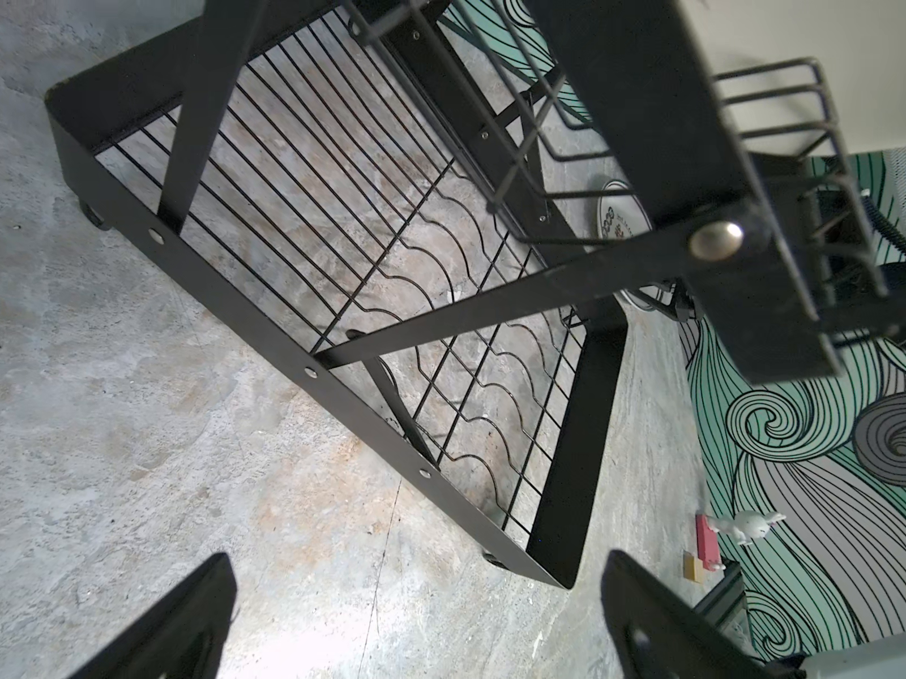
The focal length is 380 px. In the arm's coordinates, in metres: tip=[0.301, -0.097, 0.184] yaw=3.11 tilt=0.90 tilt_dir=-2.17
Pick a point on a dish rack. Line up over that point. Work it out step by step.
Dish rack: pixel (295, 149)
Spot straight below the gripper: (249, 502)
Offset right in the image ≈ 0.005 m
Offset up in the image ≈ 0.234 m
Image right, in the arm's axes = (cos(yaw), sin(yaw)) = (cos(3.11), sin(3.11)) = (-1.000, 0.032)
Image up, in the arm's axes = (-sin(yaw), cos(yaw)) = (-0.032, -1.000)
Move = offset right × image right + offset up × image up = 0.005 × (-1.000, 0.032) + 0.234 × (-0.032, -1.000) = (-0.012, -0.234) m
Goal = tip + move = (0.301, -0.097) + (-0.012, -0.234) = (0.289, -0.331) m
Distance to move = √((-0.012)² + (-0.234)²) = 0.234 m
Lined up to begin with (within 0.02 m)? 0.234 ≥ 0.02, so no
